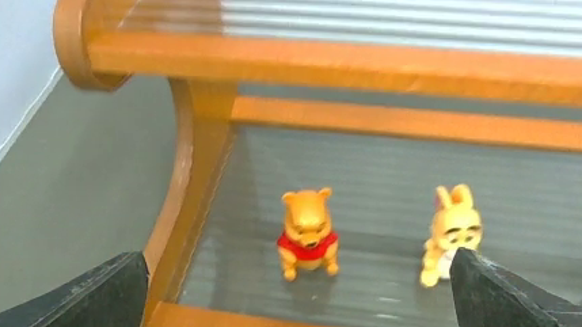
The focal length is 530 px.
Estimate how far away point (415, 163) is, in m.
0.35
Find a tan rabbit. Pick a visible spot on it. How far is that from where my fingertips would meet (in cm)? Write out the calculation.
Where the fingertips would meet: at (296, 264), depth ≈ 14.9 cm
Tan rabbit: at (456, 225), depth ≈ 25.0 cm
Forward = object depth - fingertip depth = 25.0 - 14.9 = 10.1 cm
Right of the fingertips ≈ 7.6 cm
Down from the fingertips ≈ -0.5 cm
Distance = √(forward² + right² + down²) = √(10.1² + 7.6² + (-0.5)²) = 12.6 cm
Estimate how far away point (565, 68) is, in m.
0.17
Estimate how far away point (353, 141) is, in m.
0.37
